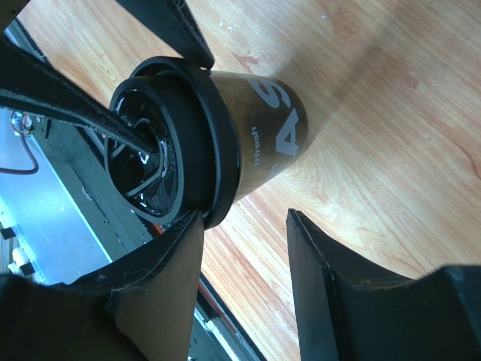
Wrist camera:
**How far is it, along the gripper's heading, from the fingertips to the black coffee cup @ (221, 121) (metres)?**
approximately 0.021m

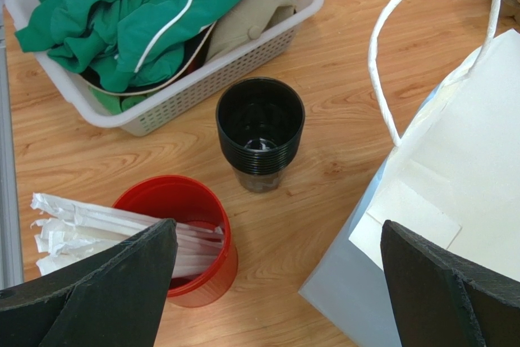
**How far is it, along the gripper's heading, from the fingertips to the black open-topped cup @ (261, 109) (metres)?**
approximately 0.249m

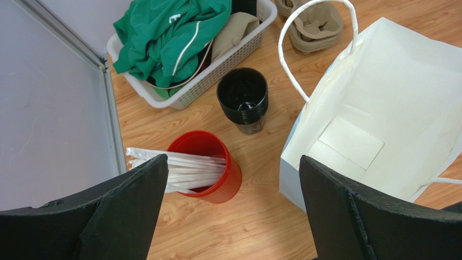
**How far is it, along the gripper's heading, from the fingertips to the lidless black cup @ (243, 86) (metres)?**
approximately 0.281m

